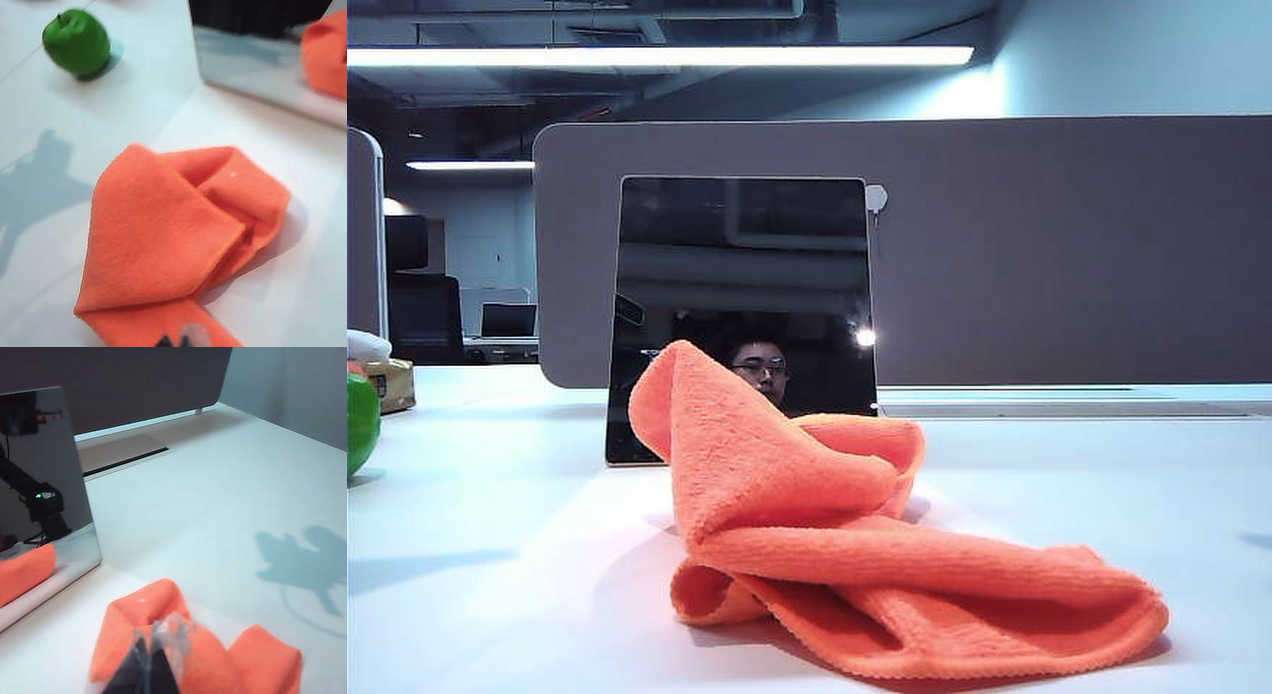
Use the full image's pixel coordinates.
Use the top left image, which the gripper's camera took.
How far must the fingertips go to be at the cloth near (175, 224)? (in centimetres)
25.8

